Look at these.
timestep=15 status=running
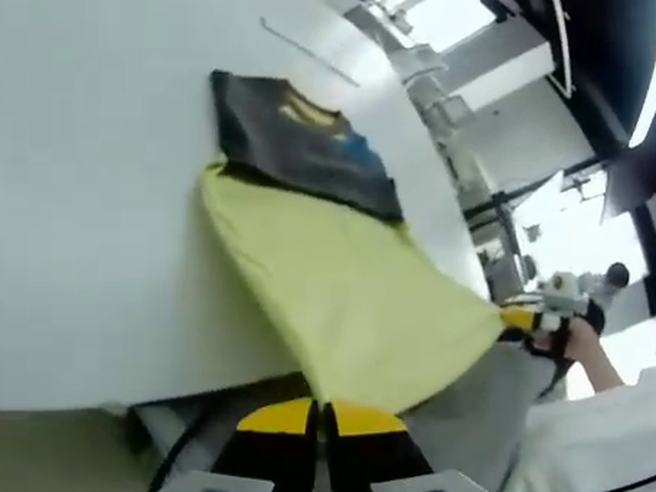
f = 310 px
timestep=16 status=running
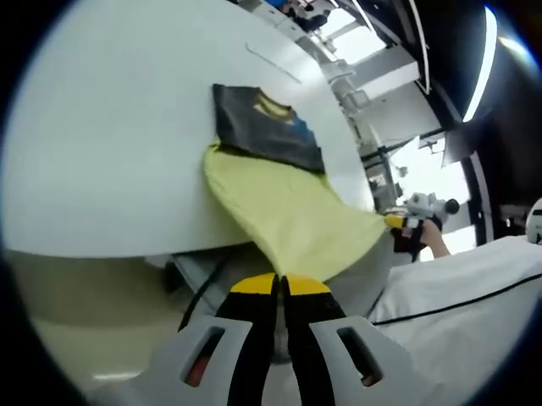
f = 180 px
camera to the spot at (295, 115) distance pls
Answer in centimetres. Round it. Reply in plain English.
The spot at (295, 115) appears at a camera distance of 47 cm.
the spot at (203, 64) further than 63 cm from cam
No
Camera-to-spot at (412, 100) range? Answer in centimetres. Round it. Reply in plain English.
Measured from the camera, the spot at (412, 100) is 340 cm away.
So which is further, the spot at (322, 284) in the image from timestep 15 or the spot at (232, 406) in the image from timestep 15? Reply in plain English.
Out of the spot at (322, 284) in the image from timestep 15 and the spot at (232, 406) in the image from timestep 15, the one further from the camera is the spot at (322, 284) in the image from timestep 15.
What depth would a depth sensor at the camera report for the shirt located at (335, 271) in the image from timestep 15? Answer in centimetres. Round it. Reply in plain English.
The distance from the camera to the shirt located at (335, 271) in the image from timestep 15 is 28 cm.
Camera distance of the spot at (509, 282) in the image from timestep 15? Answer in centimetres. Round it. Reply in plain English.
The camera's distance to the spot at (509, 282) in the image from timestep 15 comes out to 194 cm.
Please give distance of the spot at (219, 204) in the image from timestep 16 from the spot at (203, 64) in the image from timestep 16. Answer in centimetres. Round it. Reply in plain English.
A string stretched from the spot at (219, 204) in the image from timestep 16 to the spot at (203, 64) in the image from timestep 16 would measure 31 cm.
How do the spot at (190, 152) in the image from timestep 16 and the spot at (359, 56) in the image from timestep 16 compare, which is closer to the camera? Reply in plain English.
Comparing how far the spot at (190, 152) in the image from timestep 16 and the spot at (359, 56) in the image from timestep 16 are from the camera, the nearer is the spot at (190, 152) in the image from timestep 16.
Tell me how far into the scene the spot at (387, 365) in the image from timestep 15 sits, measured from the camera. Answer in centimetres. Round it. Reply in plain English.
Seen from the camera, the spot at (387, 365) in the image from timestep 15 lies at a depth of 24 cm.
